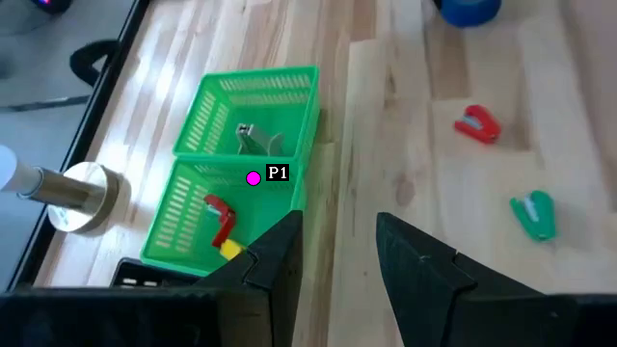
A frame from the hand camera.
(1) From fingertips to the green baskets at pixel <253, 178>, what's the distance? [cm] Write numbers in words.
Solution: twenty-four centimetres
